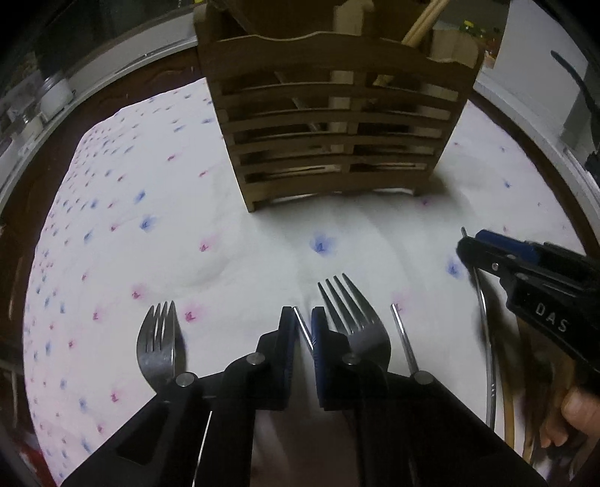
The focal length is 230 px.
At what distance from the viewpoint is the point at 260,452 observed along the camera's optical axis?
102 millimetres

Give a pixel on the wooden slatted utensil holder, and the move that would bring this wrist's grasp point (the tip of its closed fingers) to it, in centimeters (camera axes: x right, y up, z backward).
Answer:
(330,127), offset (1.8, 11.5, 0.1)

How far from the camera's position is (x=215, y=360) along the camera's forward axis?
12.8cm

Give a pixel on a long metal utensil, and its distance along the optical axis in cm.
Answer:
(487, 337), 13.1 cm

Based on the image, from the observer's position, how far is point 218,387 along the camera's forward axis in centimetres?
6.9

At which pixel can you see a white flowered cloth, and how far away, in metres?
(149, 224), 0.177 metres

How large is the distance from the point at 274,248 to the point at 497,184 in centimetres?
27.8

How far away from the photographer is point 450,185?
19.9 centimetres

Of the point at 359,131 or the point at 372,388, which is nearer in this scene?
the point at 372,388

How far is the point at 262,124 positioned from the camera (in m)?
0.119

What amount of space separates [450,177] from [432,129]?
0.320ft

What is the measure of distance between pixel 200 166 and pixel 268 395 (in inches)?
8.53

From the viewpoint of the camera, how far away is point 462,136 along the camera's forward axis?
246 millimetres

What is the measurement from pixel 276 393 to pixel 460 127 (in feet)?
1.315

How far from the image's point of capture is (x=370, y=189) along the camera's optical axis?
0.192 m

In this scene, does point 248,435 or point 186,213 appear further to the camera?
point 186,213

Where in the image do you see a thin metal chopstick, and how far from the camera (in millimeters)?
(302, 325), 140 millimeters

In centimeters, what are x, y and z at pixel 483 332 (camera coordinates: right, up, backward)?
(13.9, -5.9, -13.3)

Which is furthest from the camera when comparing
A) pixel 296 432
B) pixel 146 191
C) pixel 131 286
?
pixel 146 191

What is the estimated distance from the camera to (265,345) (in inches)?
3.80

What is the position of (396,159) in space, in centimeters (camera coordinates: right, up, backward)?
(7.1, 7.3, -15.6)
